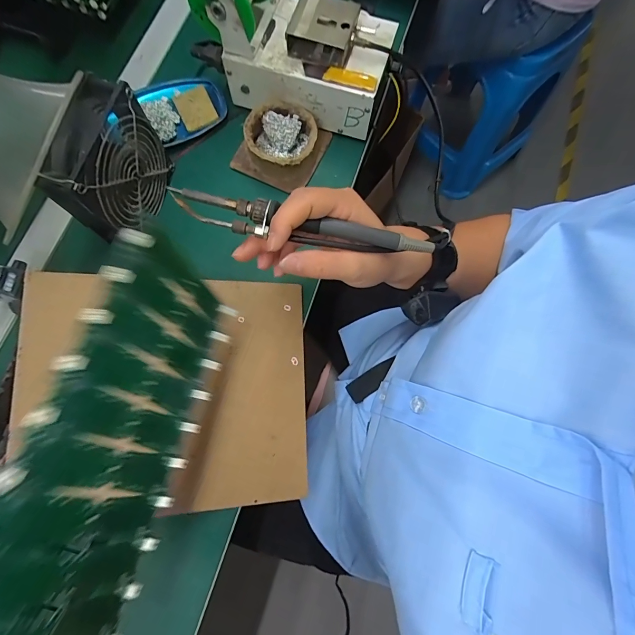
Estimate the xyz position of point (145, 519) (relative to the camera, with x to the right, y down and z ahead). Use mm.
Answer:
(-116, 137, 234)

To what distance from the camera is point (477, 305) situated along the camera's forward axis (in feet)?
0.80

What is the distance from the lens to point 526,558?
0.562 ft

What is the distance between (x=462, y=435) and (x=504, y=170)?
1619 mm

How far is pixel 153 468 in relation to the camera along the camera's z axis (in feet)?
0.77

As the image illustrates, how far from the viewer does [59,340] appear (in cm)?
30.1

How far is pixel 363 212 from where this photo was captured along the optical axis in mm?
270

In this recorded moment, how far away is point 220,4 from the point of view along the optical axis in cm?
33.5

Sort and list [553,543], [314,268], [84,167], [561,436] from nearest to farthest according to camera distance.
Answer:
1. [553,543]
2. [561,436]
3. [314,268]
4. [84,167]

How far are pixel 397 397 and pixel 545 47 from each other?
3.377 feet

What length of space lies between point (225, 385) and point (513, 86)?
108.3 centimetres

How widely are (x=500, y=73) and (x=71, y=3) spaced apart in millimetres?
914

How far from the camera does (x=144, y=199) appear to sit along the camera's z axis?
37.3cm

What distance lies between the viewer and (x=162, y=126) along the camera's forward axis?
16.47 inches

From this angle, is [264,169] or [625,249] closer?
[625,249]

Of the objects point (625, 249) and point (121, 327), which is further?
point (121, 327)

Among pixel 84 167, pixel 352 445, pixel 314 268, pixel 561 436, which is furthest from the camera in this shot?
pixel 352 445

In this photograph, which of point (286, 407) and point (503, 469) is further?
point (286, 407)

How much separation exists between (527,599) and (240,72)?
20.03 inches

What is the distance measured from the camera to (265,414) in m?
0.36

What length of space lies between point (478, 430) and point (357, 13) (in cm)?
43.3

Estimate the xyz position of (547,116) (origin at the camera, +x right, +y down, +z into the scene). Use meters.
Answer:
(0.880, -0.769, 1.324)

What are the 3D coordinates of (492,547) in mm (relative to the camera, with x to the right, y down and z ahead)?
(92, 121, 182)
